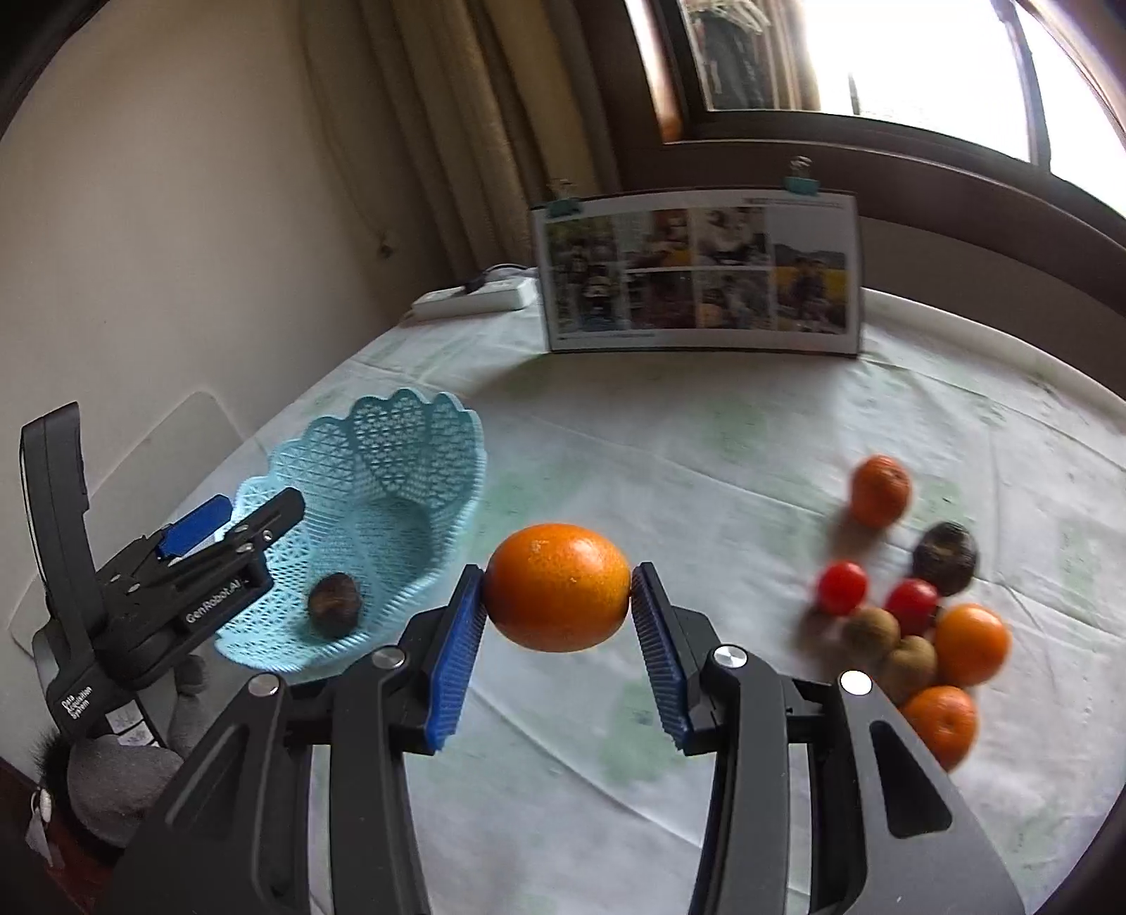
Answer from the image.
**Question:** Could you check which is nearer to the camera, the tomato at column 842, row 585 or the big orange fruit at column 557, row 583?
**Answer:** the big orange fruit

**Question:** What would you say the width of the big orange fruit at column 557, row 583 is?
**Answer:** 3.9 cm

